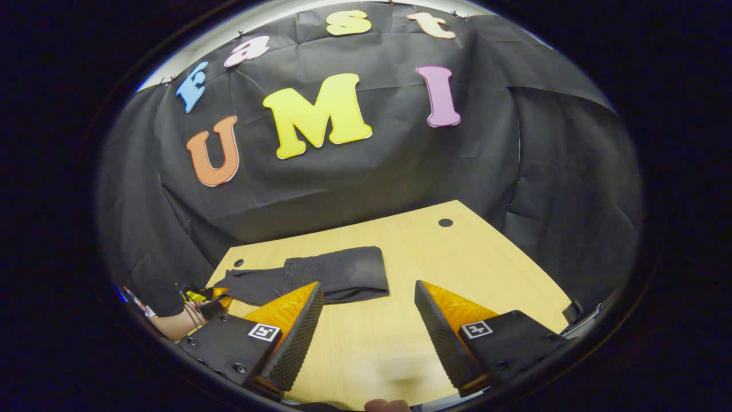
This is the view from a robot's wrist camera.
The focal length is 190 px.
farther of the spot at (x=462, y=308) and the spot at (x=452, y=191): The spot at (x=452, y=191)
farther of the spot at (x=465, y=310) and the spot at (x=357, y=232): The spot at (x=357, y=232)
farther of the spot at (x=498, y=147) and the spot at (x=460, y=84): The spot at (x=498, y=147)
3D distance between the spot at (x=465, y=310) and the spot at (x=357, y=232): 25 inches
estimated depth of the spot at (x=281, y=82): 19 inches
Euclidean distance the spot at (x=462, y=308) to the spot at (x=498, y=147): 34 inches
